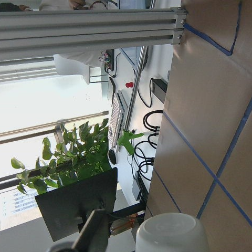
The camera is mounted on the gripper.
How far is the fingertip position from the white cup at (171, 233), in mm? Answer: 42 mm
